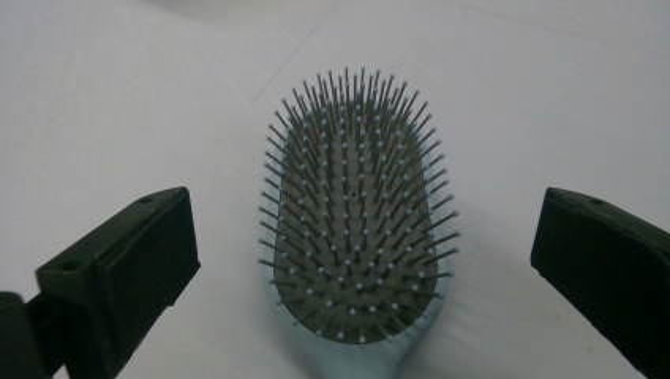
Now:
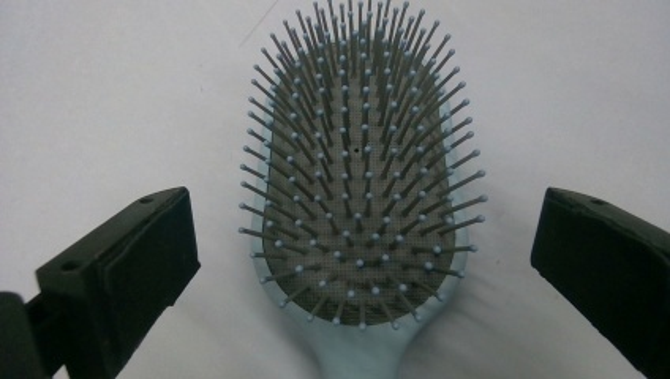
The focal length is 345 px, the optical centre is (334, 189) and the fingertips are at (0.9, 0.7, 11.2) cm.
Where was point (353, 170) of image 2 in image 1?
[352, 211]
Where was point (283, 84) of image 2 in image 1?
[293, 140]
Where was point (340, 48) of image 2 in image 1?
[339, 112]
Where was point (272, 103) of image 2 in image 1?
[284, 156]
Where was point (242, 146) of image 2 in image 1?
[258, 191]
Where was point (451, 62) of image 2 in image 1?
[429, 123]
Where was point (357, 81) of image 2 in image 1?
[353, 137]
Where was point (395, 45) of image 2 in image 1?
[384, 110]
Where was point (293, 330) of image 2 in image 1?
[299, 353]
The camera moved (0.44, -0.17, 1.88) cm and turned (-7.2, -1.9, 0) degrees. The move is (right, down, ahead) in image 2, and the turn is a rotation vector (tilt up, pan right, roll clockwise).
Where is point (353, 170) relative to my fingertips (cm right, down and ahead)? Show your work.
Same point in image 1: (352, 211)
Lens distortion: small
With the camera's turn undone = (352, 211) rotated by (7.2, 1.9, 0) degrees = (364, 168)
Parallax in x = 364 − 353 = 11 px
Pixels from centre = 364 − 334 = 30 px
Depth = (focal length × move right − pixels from centre × move ahead) ÷ parallax = (345 × 0.44 − 30 × 1.88) ÷ 11 = (151.8 − 56.4) ÷ 11 = 95.4 ÷ 11 = 8.7 cm
Right of the camera = (x − centre x) × depth ÷ focal length = (353 − 334) × 8.7 ÷ 345 = 0.5 cm
Down from the camera = (y − centre y) × depth ÷ focal length = (170 − 189) × 8.7 ÷ 345 = -0.5 cm
Offset = (right, down, depth) − fingertips = (0.5, -0.5, 8.7) − (0.9, 0.7, 11.2) = (-0.4, -1.2, -2.5) cm
Between the fingers? no
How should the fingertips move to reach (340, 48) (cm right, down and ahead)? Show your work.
Same point in image 1: (339, 112)
Lens distortion: small
With the camera's turn undone = (339, 112) rotated by (7.2, 1.9, 0) degrees = (351, 65)
Parallax in y = 65 − 48 = 17 px
Pixels from centre = 65 − 189 = -124 px
Depth = (focal length × move down − pixels from centre × move ahead) ÷ parallax = (345 × (-0.17) − (-124) × 1.88) ÷ 17 = (-58.65 − (-233.12)) ÷ 17 = 174.47 ÷ 17 = 10.3 cm
Right of the camera = (x − centre x) × depth ÷ focal length = (340 − 334) × 10.3 ÷ 345 = 0.2 cm
Down from the camera = (y − centre y) × depth ÷ focal length = (48 − 189) × 10.3 ÷ 345 = -4.2 cm
Offset = (right, down, depth) − fingertips = (0.2, -4.2, 10.3) − (0.9, 0.7, 11.2) = (-0.7, -4.9, -0.9) cm
Between the fingers? no
